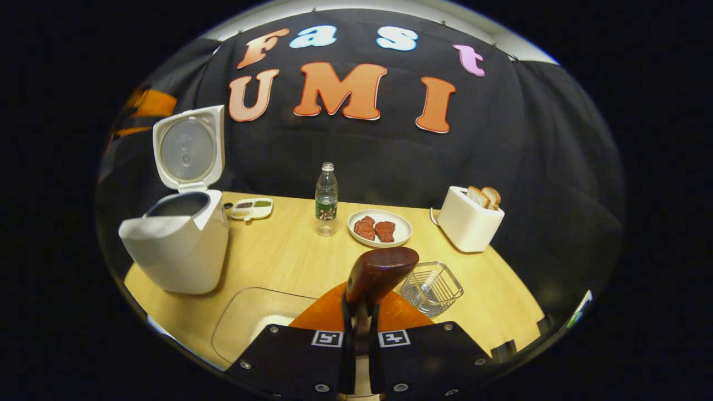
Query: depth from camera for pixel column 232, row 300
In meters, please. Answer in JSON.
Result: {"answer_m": 0.238}
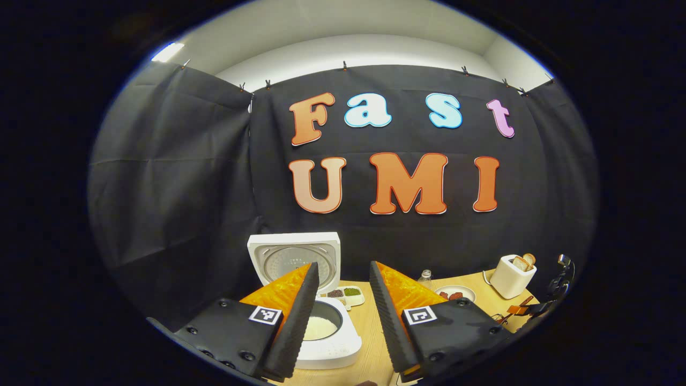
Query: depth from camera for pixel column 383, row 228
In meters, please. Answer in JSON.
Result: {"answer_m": 0.780}
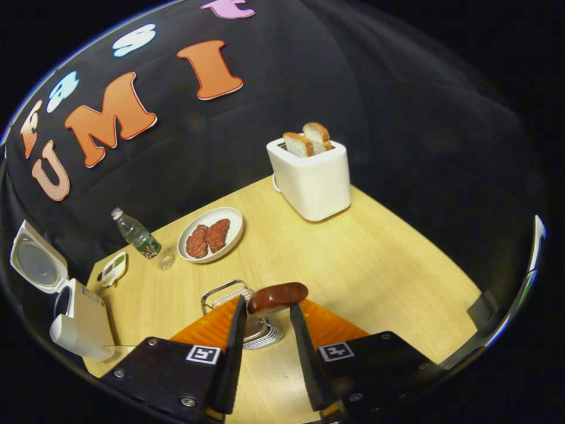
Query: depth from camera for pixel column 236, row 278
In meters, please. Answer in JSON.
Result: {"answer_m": 0.354}
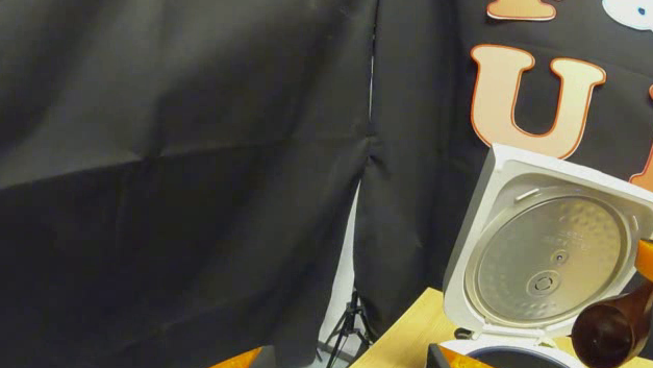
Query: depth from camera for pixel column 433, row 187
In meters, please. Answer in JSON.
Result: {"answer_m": 0.908}
